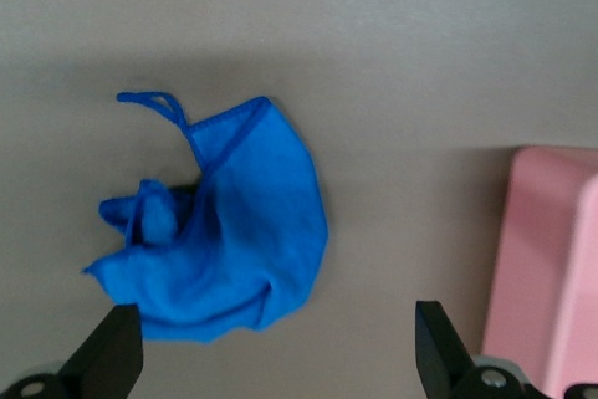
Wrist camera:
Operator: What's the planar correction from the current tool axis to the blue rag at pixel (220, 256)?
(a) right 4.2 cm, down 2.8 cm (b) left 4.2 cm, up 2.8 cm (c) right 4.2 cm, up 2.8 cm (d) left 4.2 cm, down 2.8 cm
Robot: d
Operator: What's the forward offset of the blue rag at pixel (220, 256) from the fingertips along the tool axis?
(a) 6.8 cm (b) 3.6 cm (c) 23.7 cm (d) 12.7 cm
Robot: d
